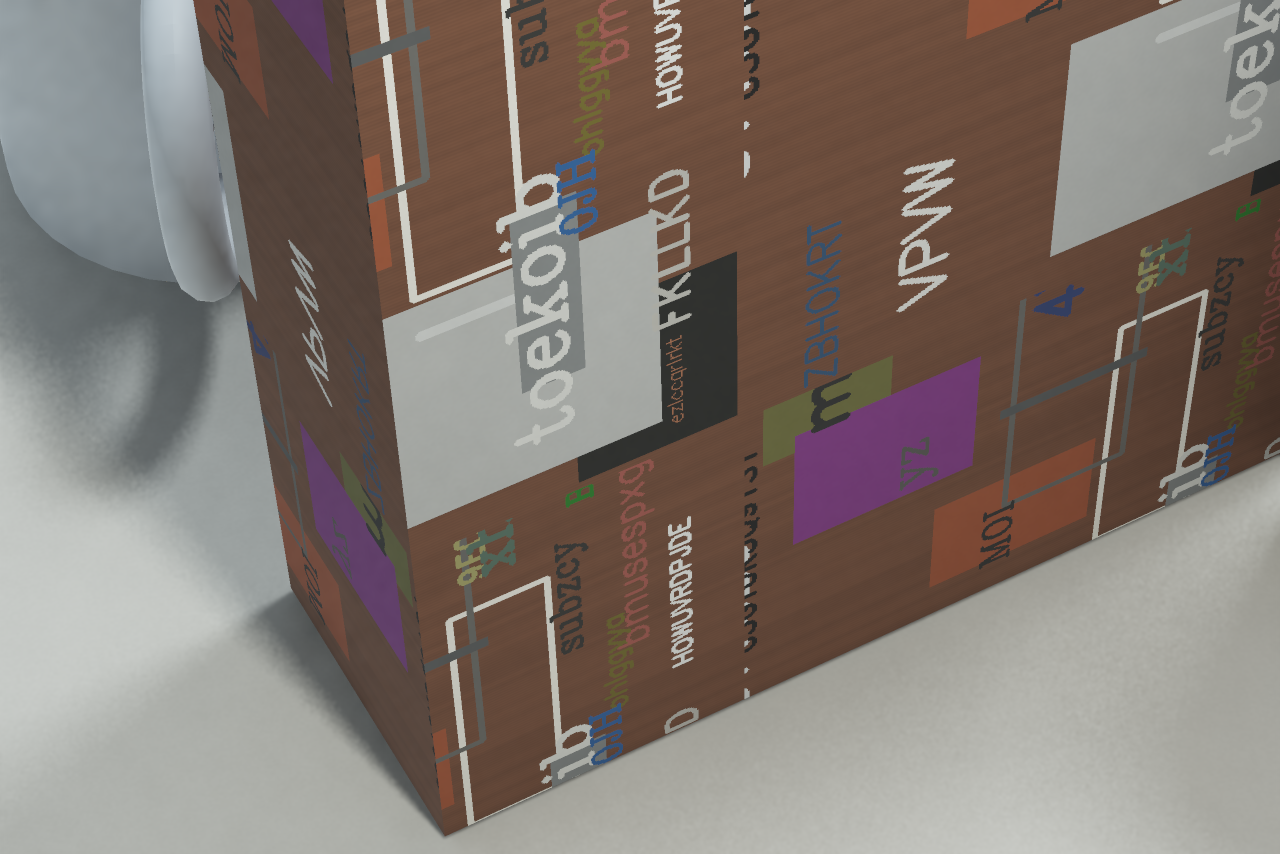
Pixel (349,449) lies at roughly 426 millimetres from the camera.
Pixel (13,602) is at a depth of 498 millimetres.
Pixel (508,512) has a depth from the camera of 422 millimetres.
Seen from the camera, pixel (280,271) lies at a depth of 423 millimetres.
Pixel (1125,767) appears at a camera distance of 472 millimetres.
